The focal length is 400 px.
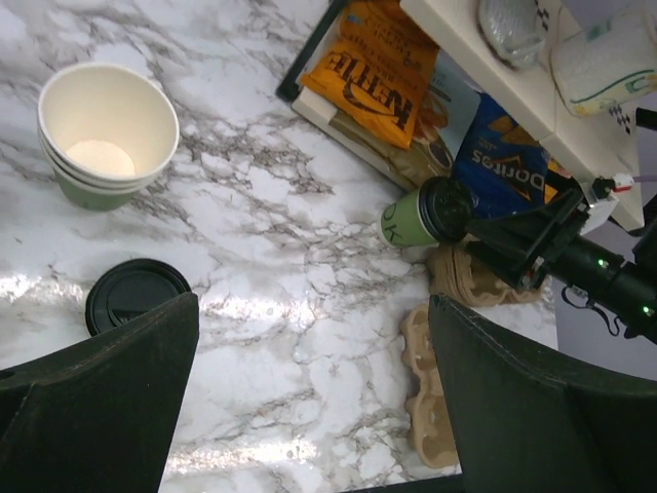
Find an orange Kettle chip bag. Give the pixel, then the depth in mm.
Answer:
[395, 72], 570 mm

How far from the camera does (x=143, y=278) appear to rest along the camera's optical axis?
1.249 ft

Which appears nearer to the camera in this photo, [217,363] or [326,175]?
[217,363]

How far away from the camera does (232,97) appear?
0.50 meters

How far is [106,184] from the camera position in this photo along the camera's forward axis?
0.936 feet

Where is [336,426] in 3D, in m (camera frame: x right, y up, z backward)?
(0.006, -0.215, -0.492)

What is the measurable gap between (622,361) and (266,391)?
67.3 centimetres

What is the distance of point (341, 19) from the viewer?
571 mm

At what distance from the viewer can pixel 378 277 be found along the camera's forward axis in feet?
1.89

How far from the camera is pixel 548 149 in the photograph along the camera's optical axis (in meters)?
0.48

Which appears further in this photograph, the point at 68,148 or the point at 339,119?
the point at 339,119

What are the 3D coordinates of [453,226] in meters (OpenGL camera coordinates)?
(0.154, 0.031, -0.506)

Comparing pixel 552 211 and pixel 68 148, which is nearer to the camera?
pixel 68 148

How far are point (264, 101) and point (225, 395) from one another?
0.36 meters

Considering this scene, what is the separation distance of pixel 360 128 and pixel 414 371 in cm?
33.3

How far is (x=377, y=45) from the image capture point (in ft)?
1.89

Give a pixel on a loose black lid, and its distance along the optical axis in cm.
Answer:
[128, 296], 37.1 cm

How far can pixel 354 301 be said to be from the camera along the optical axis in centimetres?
54.4

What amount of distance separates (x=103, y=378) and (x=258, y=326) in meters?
0.38
